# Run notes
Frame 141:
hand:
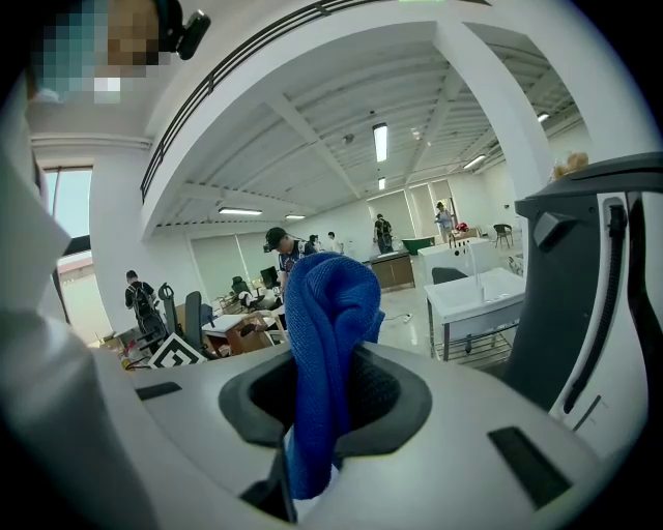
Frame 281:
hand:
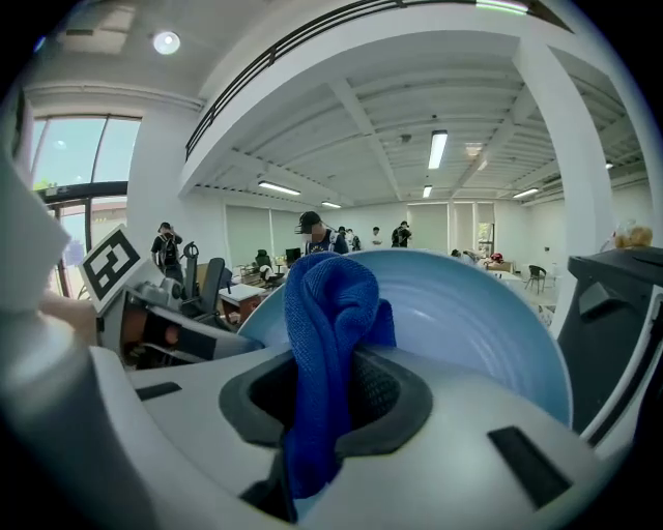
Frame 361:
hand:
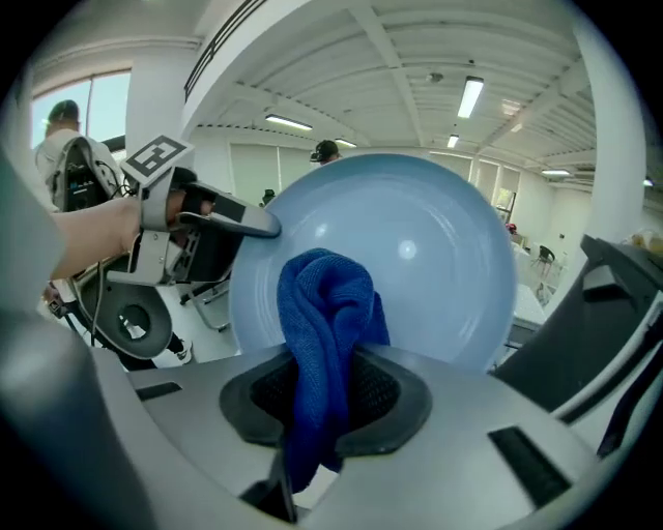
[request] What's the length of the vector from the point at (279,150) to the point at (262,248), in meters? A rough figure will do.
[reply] 5.5 meters
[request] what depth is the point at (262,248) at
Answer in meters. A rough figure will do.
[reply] 0.2 meters
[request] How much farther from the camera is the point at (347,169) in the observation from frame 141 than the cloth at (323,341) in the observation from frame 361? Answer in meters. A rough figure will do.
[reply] 3.3 meters
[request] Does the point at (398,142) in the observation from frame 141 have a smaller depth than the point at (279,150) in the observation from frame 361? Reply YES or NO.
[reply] YES
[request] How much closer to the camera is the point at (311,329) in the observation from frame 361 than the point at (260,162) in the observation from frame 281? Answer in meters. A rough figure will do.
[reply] 2.4 meters
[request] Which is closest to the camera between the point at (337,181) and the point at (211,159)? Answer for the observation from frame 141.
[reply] The point at (211,159)
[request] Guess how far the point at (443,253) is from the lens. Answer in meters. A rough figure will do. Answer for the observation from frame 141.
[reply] 2.6 meters
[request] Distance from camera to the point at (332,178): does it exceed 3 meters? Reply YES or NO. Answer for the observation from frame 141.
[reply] YES
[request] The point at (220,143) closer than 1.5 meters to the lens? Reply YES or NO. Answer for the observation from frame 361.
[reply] NO
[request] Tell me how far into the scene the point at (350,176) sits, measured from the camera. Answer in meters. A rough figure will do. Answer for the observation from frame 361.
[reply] 0.2 meters
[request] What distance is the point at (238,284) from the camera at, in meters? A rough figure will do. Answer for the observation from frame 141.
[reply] 4.0 meters
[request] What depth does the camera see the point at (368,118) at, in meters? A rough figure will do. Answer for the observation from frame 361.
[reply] 2.8 meters
